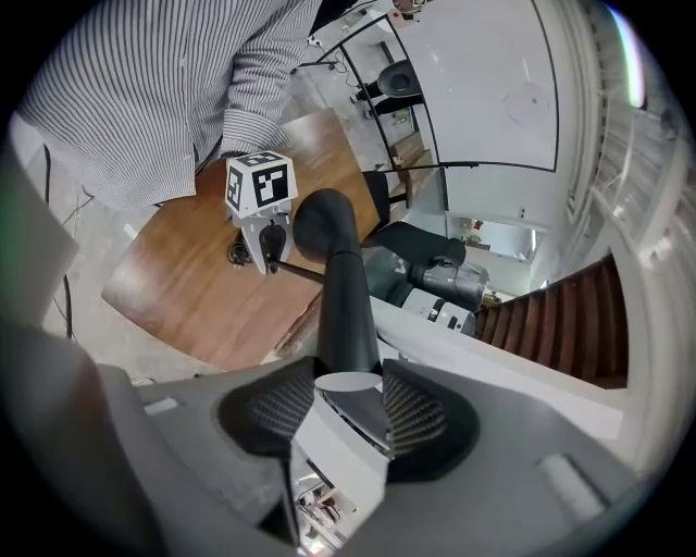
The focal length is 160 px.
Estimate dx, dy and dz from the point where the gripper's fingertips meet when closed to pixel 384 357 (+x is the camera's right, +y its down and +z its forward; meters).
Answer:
(0.303, 0.608, 1.170)

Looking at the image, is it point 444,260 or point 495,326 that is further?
point 495,326

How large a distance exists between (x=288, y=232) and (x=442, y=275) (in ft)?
7.41

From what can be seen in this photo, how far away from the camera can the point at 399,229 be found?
4.273 feet

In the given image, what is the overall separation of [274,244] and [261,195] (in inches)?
4.34

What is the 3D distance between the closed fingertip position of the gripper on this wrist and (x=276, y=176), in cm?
21.6

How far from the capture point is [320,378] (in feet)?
0.32

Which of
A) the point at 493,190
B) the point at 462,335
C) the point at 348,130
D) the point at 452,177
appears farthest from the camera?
the point at 452,177

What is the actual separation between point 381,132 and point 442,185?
2.04 meters

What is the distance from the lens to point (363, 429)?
924 mm

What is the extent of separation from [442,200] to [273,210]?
4057mm

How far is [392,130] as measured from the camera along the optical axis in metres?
1.94

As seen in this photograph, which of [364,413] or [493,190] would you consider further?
[493,190]

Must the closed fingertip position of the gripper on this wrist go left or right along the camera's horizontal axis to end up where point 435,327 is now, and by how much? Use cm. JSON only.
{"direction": "right", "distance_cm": 57.9}

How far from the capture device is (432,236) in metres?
1.17

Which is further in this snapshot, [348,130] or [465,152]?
[465,152]

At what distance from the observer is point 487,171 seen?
2.03 m

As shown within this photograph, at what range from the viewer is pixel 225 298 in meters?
0.45

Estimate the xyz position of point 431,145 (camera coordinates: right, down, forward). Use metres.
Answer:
(1.480, -2.382, 2.308)

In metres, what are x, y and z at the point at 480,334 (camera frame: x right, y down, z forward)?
(2.209, 0.955, 2.266)

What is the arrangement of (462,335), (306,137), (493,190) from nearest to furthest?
1. (306,137)
2. (462,335)
3. (493,190)

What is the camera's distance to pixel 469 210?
2840 mm

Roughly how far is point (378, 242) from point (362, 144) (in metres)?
1.42

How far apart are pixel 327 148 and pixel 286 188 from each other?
53.7 cm

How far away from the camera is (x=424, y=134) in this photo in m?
2.22

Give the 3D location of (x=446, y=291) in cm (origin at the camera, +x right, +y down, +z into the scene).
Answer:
(131.8, 17.8, 203.5)

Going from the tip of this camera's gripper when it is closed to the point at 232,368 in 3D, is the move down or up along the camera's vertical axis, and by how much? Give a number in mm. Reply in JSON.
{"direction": "down", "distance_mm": 287}
